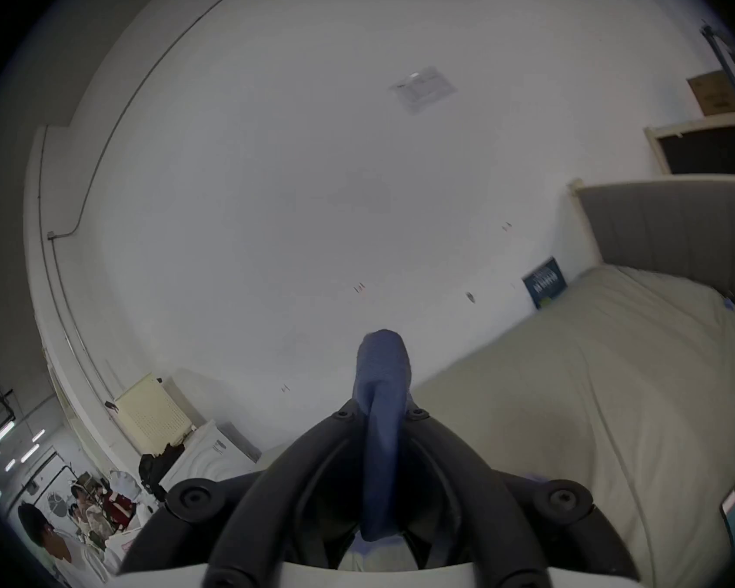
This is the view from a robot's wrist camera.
Does the camera see the surface at column 420, row 365 from a shorter distance than the surface at column 219, row 413?
yes
How far from the camera would you say the surface at column 577, row 367 is? Report lengths in centimetres. Leave out the unit.
46.5
i need the depth for the surface at column 451, row 160
Report lengths in centimetres. Leave out the unit.
79.8
In terms of distance from the camera, does the surface at column 470, row 148 exceed the surface at column 241, row 392?
no
What's the spatial distance between the surface at column 219, row 413 and the surface at column 451, row 160? Report lengths in centimetres. Leave out the unit.
188.6
i need the depth for the surface at column 334, row 300
Report lengths in centimetres. Leave out the unit.
99.5
Work out how far the surface at column 577, row 367 is from the surface at column 334, row 300. Report lengths in centimetres. Leave out the unit.
87.3
